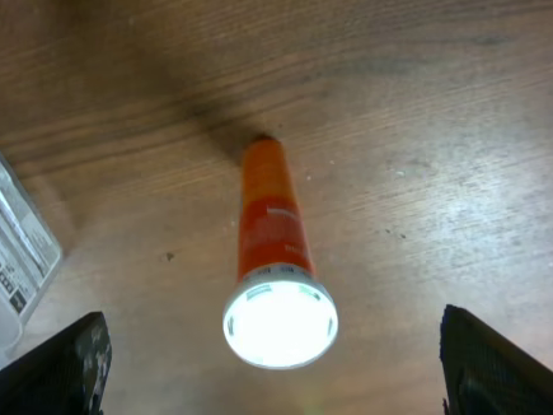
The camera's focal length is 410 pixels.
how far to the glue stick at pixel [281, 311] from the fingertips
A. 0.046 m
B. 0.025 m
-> B
